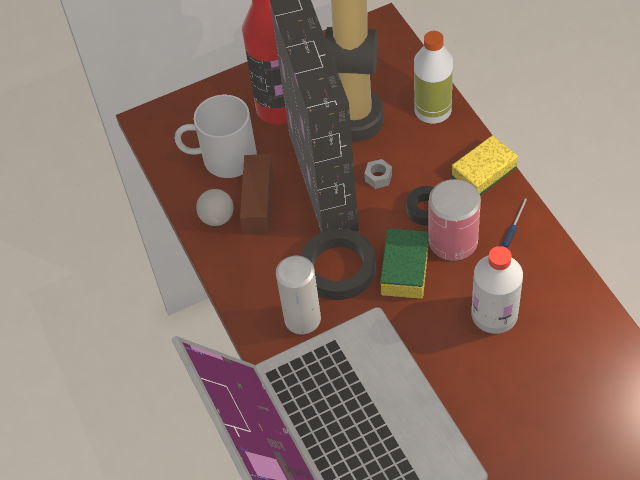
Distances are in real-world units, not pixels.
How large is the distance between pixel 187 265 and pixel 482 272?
44.28 inches

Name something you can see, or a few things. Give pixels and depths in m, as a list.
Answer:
- ball (214, 207): 1.817 m
- mug (221, 122): 1.926 m

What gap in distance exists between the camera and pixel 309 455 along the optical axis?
5.316 ft

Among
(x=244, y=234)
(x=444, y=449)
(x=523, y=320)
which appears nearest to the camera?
(x=444, y=449)

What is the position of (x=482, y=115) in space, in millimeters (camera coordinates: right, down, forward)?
(407, -312, 3020)

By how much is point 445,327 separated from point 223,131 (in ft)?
1.637

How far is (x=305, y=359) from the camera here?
67.03 inches

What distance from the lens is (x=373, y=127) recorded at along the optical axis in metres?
1.917

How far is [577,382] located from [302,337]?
1.286ft

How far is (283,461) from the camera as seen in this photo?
155.1 cm

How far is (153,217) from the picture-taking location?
2.460 meters

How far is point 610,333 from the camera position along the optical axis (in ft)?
5.597

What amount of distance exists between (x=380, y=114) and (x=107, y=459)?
1.074 m

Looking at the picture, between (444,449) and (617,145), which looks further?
(617,145)

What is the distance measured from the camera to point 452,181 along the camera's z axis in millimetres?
1740

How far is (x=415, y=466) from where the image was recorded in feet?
5.251

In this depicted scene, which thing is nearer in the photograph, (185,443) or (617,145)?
(185,443)

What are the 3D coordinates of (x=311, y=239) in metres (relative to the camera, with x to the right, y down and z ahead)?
(-0.013, -0.001, 1.805)
